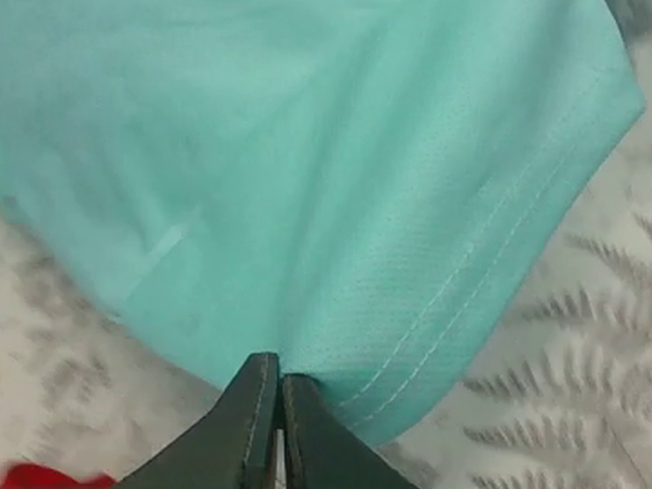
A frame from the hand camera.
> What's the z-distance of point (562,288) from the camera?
The camera is 288 millimetres from point (562,288).
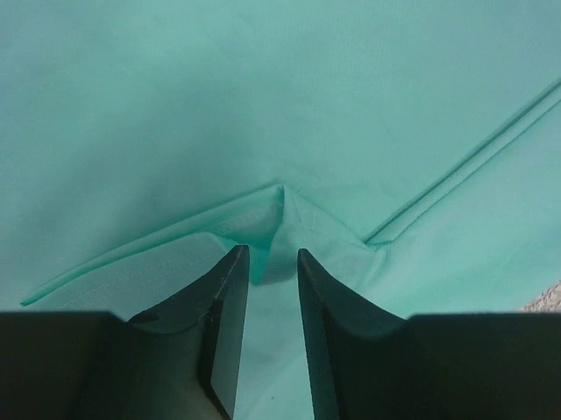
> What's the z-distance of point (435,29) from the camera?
The camera is 151 millimetres from point (435,29).
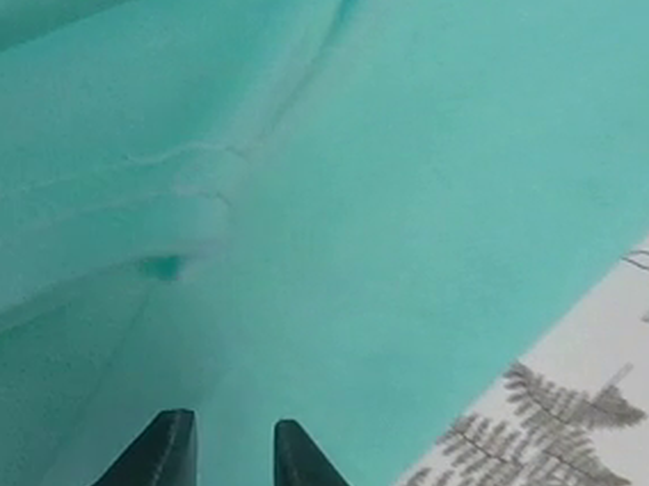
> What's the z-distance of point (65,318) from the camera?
The camera is 159 millimetres from point (65,318).
